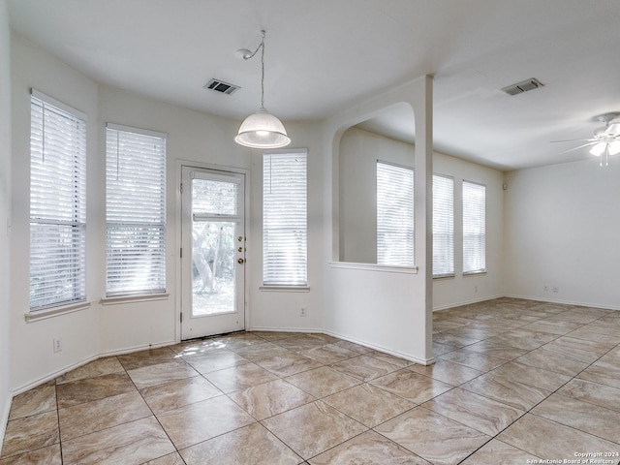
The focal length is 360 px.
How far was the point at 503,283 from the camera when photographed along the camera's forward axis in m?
8.02

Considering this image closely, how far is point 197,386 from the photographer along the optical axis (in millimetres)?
3035

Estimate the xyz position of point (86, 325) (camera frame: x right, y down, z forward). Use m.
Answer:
(-2.24, 0.93, 3.57)

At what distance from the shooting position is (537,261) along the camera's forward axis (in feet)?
24.6

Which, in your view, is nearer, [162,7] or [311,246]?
[162,7]

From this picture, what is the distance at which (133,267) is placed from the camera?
3963 millimetres

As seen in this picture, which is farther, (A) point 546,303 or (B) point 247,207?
(A) point 546,303

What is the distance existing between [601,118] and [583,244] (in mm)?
3221

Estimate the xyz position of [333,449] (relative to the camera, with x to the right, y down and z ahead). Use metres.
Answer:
(0.14, 1.30, 2.13)

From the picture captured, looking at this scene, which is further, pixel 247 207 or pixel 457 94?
pixel 247 207

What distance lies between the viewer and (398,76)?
3523 millimetres

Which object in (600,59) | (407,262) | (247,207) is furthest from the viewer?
(407,262)

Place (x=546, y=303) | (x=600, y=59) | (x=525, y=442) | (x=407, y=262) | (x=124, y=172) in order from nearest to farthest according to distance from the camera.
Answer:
1. (x=525, y=442)
2. (x=600, y=59)
3. (x=124, y=172)
4. (x=407, y=262)
5. (x=546, y=303)

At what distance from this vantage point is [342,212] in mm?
4992

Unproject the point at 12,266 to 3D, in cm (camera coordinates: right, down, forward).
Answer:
(-237, 27, 283)

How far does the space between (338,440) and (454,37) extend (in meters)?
3.08

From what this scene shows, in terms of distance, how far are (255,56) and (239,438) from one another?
298cm

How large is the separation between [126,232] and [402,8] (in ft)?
11.1

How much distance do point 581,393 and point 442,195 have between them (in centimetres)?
424

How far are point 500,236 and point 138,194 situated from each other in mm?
7379

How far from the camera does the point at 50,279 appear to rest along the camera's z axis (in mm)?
3213

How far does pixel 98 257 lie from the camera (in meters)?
3.70

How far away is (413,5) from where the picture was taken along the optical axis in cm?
246
